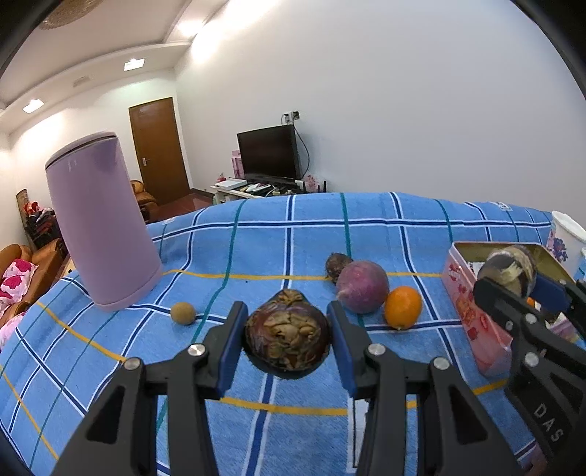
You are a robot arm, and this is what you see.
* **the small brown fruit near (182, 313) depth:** 21cm.
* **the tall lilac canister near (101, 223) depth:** 20cm.
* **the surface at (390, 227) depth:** 28cm.
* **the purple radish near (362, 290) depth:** 19cm.
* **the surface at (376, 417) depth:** 5cm.
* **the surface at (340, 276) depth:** 21cm.
